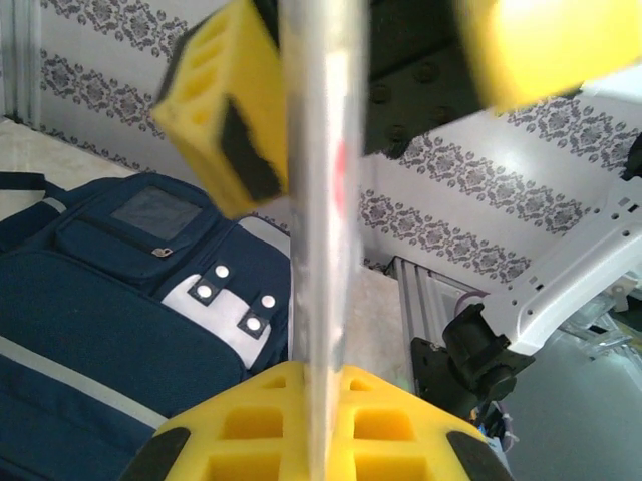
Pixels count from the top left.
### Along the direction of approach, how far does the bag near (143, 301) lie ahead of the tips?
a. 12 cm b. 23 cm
b

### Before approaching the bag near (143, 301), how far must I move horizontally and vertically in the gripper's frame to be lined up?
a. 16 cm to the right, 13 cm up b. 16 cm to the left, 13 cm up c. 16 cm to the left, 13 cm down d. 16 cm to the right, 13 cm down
c

